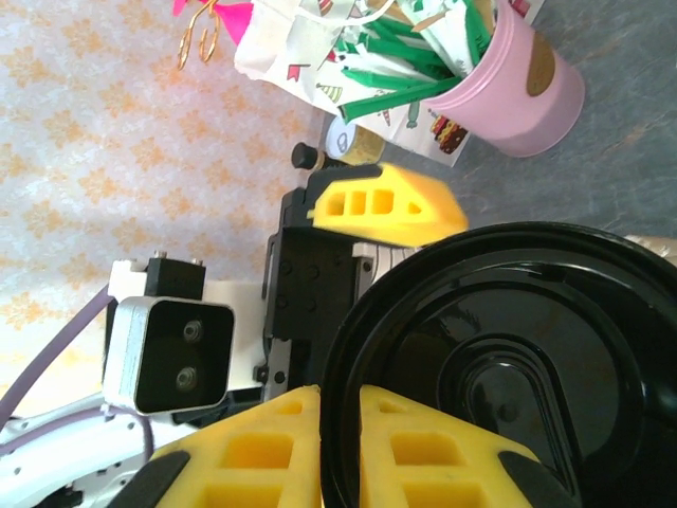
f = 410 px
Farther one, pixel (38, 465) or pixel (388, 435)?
pixel (38, 465)

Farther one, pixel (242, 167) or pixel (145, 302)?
pixel (242, 167)

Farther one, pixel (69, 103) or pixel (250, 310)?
pixel (69, 103)

